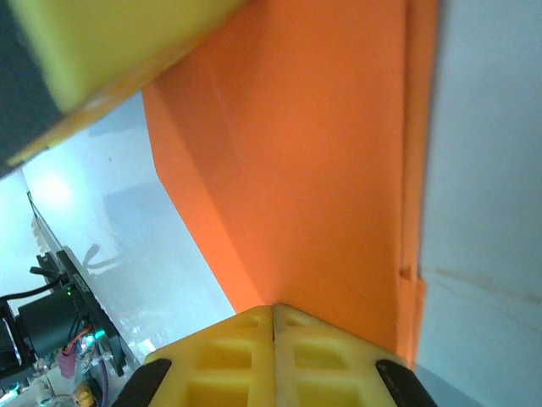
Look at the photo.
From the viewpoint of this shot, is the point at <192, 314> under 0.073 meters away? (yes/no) no
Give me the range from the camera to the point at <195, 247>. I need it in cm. approximately 12.4 centimeters
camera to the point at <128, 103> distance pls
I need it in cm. approximately 12.8 centimeters
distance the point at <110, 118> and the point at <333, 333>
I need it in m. approximately 0.131 meters
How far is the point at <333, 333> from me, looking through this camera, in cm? approximately 7.4 centimeters
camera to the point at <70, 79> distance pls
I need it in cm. approximately 4.4 centimeters
